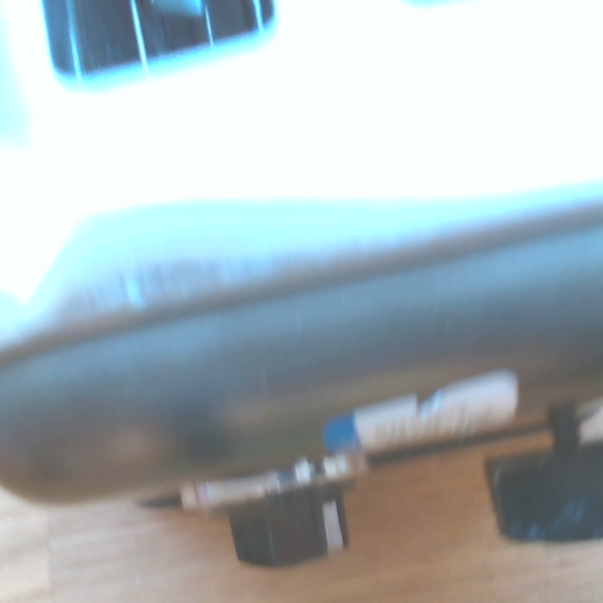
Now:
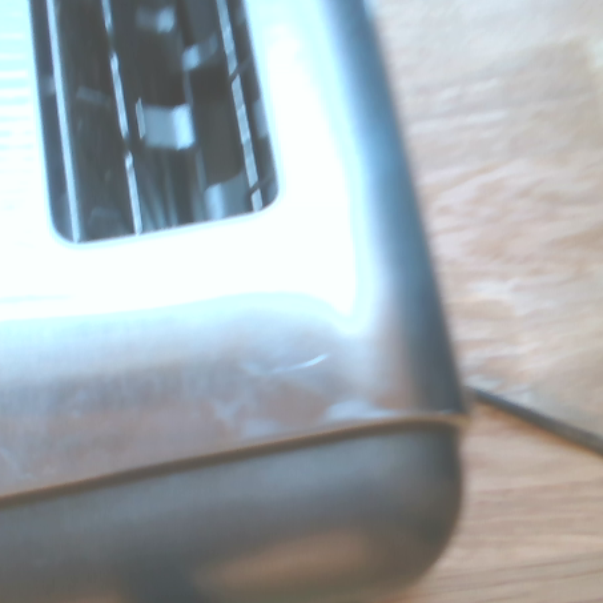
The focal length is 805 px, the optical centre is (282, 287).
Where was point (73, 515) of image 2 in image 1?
[433, 292]
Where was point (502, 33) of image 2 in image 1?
out of view
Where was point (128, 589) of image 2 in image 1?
[482, 358]
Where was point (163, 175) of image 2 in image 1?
hidden
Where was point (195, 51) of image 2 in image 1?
out of view
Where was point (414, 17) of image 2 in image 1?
out of view
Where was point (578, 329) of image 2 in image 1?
out of view
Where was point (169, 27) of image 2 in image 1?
out of view
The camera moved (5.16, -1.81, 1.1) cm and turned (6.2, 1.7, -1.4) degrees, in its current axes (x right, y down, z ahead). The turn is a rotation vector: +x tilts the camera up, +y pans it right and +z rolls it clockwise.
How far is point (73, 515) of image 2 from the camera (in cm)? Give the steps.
Same point in image 1: (433, 292)
Lens distortion: small
Corrected for the turn = (433, 292) rotated by (-6.2, -1.7, 1.4) degrees = (408, 383)
Parallax in x = 408 - 73 = 335 px
Pixels from centre = 408 - 282 = 126 px
Depth = (focal length · move right - pixels from centre · move ahead) / parallax = (805 · 5.16 - 126 · 1.1) / 335 = (4153.8 - 138.6) / 335 = 4015.2 / 335 = 12.0 cm
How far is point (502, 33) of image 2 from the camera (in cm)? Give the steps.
Same point in image 1: out of view, so can't triangulate
Depth ≈ 35.0 cm
